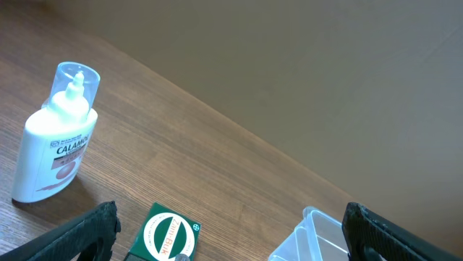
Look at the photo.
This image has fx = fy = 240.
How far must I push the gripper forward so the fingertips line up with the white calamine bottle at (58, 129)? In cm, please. 9.6 cm
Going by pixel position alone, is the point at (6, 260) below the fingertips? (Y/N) Y
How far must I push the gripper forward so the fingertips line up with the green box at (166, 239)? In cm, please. 9.2 cm
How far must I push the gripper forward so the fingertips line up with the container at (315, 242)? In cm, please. 9.6 cm
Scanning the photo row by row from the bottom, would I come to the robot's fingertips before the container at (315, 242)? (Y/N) N
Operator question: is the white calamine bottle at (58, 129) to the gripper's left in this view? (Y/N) Y
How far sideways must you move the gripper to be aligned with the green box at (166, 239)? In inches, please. 2.6 in left
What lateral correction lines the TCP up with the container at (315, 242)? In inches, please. 3.4 in right
